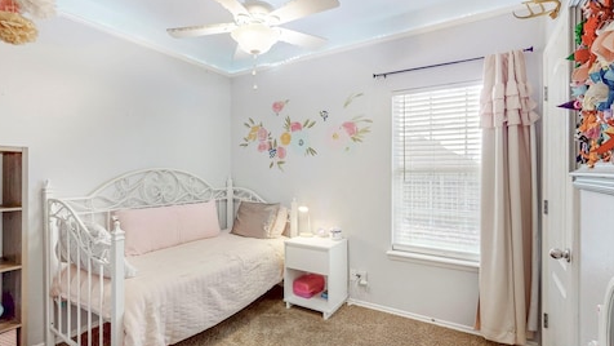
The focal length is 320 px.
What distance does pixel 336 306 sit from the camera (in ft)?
9.34

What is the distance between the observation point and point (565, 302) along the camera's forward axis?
1.60 meters

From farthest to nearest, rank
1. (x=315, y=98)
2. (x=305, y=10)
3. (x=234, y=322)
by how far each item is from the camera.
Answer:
(x=315, y=98) → (x=234, y=322) → (x=305, y=10)

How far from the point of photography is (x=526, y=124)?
236 centimetres

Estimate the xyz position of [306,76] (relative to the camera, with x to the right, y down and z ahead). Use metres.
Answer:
(-0.04, -0.97, 3.32)

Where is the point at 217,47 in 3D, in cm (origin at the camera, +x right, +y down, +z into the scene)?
(-96, -131, 332)

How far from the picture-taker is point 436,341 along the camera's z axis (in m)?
2.42

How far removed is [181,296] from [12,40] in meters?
1.62

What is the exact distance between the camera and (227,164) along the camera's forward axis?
3758 millimetres

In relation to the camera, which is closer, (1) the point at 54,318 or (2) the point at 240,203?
(1) the point at 54,318

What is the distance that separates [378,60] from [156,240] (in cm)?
248

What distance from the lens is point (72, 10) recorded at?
7.42 ft

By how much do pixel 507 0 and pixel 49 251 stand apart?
375 centimetres

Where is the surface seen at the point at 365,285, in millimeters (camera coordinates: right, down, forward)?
(511, 1042, 3016)

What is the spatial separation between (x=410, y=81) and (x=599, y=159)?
1.82 metres

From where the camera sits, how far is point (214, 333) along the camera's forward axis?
235cm

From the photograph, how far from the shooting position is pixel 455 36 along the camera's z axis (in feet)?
8.93

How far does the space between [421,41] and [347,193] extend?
4.63 ft

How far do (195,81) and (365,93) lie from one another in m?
1.75

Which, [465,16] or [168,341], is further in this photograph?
[465,16]

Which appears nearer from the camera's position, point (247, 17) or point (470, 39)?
point (247, 17)

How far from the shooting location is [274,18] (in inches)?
72.2

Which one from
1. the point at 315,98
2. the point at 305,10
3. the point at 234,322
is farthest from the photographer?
the point at 315,98
